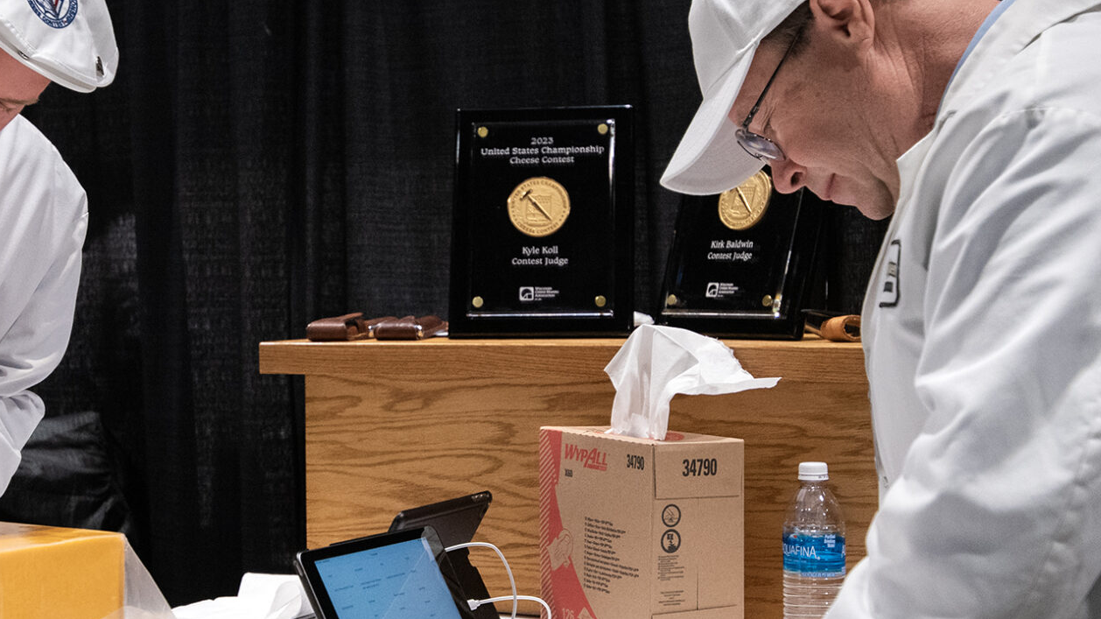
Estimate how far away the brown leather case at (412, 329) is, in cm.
225.2
